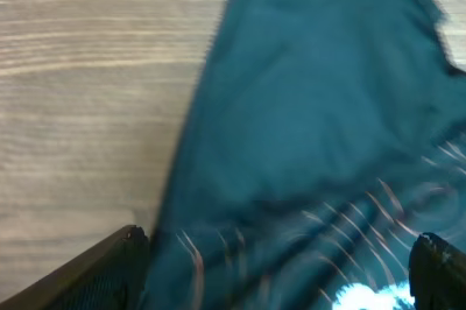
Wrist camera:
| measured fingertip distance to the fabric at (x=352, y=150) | 15.0 centimetres. |
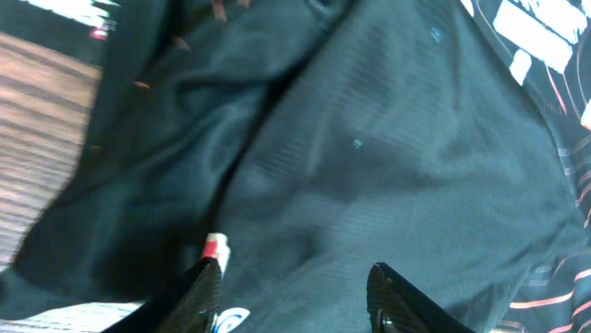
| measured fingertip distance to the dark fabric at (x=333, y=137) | 5.6 centimetres. |
